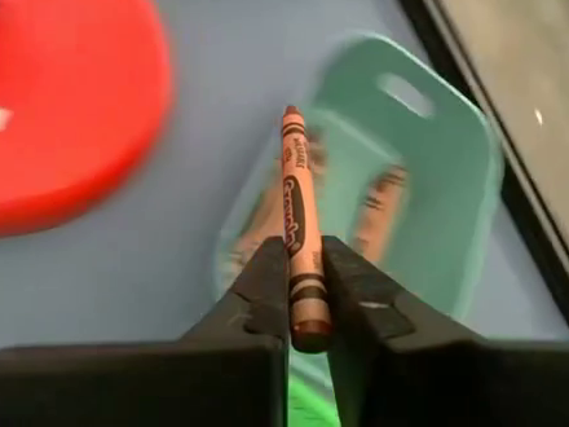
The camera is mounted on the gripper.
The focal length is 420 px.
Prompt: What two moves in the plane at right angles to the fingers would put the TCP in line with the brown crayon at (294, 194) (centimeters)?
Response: Left: 0.2 centimeters and up: 1.4 centimeters.

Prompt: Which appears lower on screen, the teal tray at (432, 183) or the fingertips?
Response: The fingertips.

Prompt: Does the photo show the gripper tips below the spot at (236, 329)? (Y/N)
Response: N.

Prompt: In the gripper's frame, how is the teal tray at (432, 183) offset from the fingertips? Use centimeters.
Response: Right: 8.7 centimeters, down: 2.5 centimeters and forward: 13.5 centimeters.

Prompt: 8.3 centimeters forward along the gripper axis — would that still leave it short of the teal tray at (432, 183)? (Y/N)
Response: Y.

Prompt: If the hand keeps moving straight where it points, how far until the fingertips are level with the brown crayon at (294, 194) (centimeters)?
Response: 1.2 centimeters.

